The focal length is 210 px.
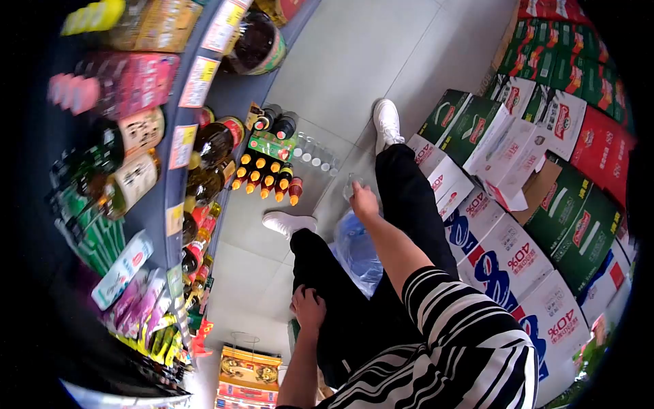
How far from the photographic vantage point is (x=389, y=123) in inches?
28.52

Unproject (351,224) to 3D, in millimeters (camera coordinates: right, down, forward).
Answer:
(119, 115, 900)

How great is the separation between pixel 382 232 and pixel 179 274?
522 millimetres

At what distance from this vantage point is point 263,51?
0.332 metres

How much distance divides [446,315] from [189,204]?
1.866 ft

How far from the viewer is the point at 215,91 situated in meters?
0.591

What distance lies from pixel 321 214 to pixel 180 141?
0.827 metres

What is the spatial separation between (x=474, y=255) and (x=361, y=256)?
430 millimetres

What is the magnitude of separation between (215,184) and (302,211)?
1.667ft

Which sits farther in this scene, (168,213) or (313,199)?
(313,199)

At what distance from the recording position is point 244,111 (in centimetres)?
68.8

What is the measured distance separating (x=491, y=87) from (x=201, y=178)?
125.6 cm

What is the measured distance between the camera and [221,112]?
636 millimetres

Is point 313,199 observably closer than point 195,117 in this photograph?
No

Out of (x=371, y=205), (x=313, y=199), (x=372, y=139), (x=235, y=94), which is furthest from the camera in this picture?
(x=313, y=199)

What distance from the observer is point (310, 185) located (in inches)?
36.88

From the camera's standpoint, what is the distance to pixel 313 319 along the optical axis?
1.573ft

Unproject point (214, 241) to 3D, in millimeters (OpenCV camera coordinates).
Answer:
(-536, 214, 909)

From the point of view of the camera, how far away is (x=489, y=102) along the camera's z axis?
0.690 metres

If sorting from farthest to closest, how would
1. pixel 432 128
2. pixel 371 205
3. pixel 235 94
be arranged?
pixel 432 128
pixel 235 94
pixel 371 205

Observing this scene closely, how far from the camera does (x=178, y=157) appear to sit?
0.852 feet

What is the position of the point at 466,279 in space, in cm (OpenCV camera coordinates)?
(48.1, 27.5, 54.8)

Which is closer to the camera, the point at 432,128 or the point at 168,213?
the point at 168,213
